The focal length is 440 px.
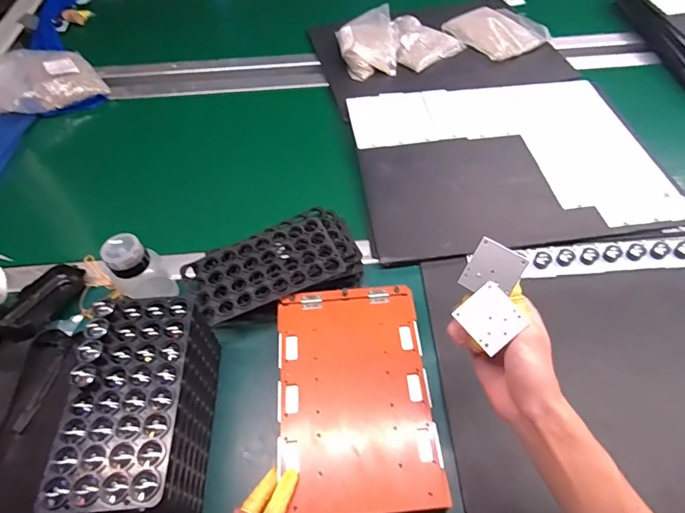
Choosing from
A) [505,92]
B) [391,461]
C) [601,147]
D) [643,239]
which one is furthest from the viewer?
[505,92]

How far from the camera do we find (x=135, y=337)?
0.44 meters

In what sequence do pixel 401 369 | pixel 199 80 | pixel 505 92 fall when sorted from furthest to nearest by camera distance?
1. pixel 199 80
2. pixel 505 92
3. pixel 401 369

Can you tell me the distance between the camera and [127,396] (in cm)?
40.6

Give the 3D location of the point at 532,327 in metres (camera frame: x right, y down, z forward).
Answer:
(0.159, 0.059, 0.362)

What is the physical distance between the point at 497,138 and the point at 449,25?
371mm

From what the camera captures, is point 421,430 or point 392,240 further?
point 392,240

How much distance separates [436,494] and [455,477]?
1.88 inches

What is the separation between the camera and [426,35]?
0.92 meters

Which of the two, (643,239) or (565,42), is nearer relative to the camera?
(643,239)

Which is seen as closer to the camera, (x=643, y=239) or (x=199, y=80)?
(x=643, y=239)

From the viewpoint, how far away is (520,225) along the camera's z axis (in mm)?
637

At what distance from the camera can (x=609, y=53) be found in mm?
919

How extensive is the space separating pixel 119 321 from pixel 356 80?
64.0cm

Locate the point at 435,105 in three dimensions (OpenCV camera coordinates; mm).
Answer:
(170, -275, 792)

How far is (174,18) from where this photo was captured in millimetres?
1160

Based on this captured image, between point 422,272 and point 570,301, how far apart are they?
19.8 centimetres

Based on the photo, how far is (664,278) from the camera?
57.3 cm

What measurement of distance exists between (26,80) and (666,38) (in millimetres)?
1259

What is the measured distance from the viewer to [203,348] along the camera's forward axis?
496 mm

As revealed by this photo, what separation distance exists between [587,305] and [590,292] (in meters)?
0.02

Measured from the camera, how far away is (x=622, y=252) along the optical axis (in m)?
0.60

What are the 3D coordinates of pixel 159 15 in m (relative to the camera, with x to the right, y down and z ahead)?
(-0.479, -0.631, 1.153)
